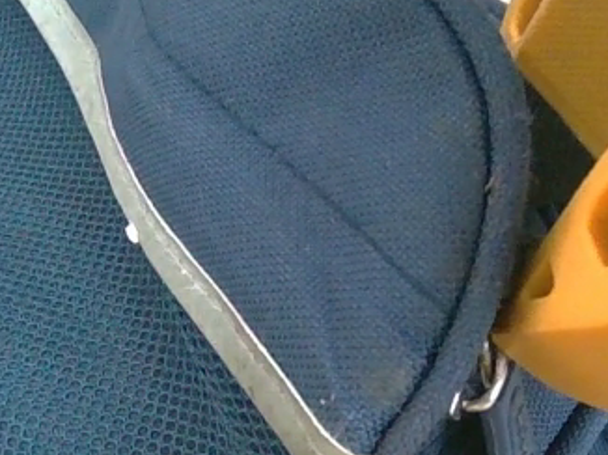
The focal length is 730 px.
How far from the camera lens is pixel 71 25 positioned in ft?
0.579

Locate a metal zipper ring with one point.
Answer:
(482, 386)

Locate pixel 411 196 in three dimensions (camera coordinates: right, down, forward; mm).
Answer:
(16, -4, 107)

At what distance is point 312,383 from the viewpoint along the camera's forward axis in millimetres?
103

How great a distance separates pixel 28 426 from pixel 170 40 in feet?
0.258

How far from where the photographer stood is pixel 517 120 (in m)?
0.100

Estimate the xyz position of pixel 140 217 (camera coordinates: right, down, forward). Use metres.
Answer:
(-0.032, -0.002, 0.145)

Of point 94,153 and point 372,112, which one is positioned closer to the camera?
point 372,112

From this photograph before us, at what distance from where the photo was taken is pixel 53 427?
13.8cm

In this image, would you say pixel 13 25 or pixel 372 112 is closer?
pixel 372 112

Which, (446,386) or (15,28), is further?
(15,28)

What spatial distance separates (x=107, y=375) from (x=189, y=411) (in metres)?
0.020

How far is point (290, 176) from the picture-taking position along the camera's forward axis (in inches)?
4.83

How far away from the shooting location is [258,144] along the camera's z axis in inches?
5.06

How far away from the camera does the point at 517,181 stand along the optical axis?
0.099 m

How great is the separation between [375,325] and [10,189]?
0.105 meters

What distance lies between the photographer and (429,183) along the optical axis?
0.346 feet

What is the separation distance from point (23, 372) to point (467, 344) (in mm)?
93
